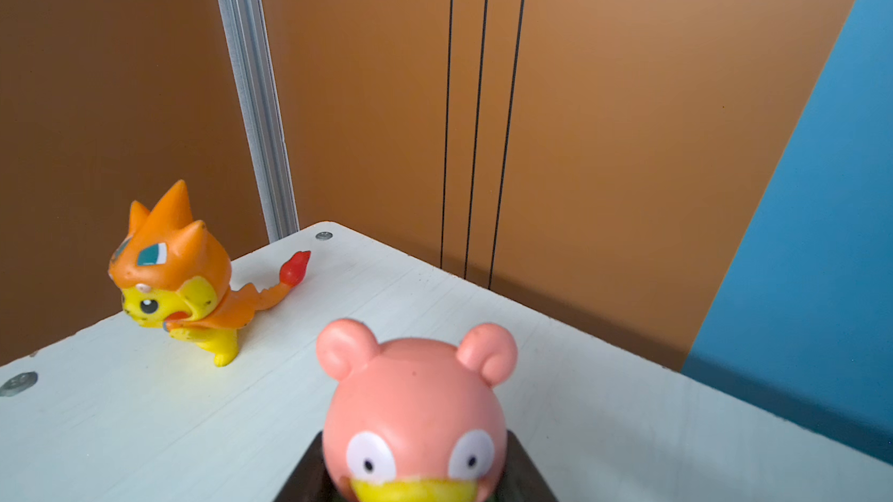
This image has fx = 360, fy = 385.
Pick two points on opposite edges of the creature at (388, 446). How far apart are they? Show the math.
Real size ≈ 3.8 cm
Edges: (323, 446), (506, 446)
Apparent size = 506 - 323 = 183 px
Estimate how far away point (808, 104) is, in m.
0.230
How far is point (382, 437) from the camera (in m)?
0.067
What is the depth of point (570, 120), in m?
0.321
